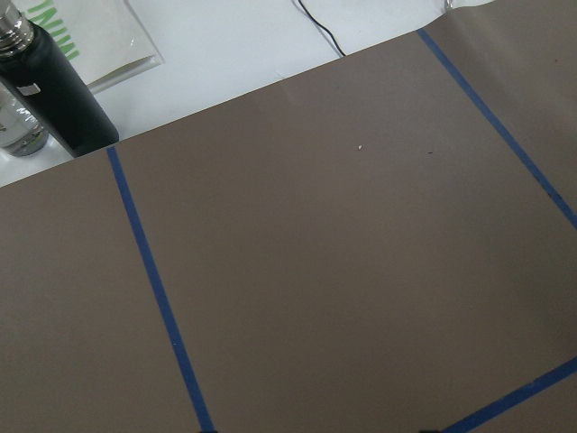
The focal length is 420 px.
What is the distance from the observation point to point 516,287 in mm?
391

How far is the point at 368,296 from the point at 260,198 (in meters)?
0.146

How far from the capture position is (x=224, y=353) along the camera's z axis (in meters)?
0.374

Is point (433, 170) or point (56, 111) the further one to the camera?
point (56, 111)

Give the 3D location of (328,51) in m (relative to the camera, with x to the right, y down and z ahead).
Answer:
(0.061, -0.257, 0.644)

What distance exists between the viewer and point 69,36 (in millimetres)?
658

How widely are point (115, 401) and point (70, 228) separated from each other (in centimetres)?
17.6

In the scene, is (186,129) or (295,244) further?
(186,129)

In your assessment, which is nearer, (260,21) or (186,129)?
(186,129)

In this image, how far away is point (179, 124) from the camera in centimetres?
47.1

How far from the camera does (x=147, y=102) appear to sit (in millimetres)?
610

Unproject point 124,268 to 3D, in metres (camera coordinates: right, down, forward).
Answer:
(-0.159, 0.048, 0.407)

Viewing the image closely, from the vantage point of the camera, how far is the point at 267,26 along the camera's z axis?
2.183ft

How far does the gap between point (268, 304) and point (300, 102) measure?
23.3 cm

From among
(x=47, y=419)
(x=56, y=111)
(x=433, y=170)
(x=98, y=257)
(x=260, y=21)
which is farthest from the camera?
(x=260, y=21)

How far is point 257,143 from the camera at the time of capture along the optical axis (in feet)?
1.506

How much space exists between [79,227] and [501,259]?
41.7 centimetres

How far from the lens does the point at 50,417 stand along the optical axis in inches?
14.03

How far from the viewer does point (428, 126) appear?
464 millimetres

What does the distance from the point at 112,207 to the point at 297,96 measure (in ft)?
0.778

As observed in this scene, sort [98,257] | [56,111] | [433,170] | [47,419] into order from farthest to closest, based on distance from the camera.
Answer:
[56,111]
[433,170]
[98,257]
[47,419]

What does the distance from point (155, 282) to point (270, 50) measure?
1.363 ft

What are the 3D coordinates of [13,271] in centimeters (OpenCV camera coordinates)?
(-26.9, 5.2, 40.7)
